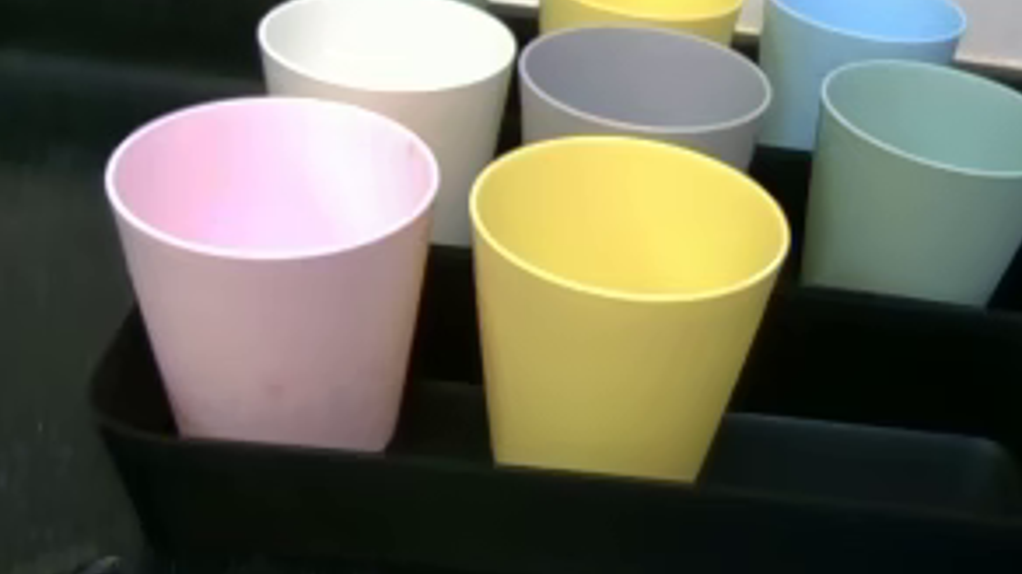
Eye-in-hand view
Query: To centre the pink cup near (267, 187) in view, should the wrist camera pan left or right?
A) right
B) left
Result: B) left
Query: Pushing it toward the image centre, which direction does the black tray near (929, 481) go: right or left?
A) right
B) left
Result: B) left
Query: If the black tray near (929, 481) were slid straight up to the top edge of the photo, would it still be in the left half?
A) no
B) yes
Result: A) no
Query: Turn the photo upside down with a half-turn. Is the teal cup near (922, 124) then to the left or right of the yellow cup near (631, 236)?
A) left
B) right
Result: A) left
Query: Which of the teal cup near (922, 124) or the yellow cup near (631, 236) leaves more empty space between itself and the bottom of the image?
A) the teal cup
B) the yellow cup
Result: A) the teal cup
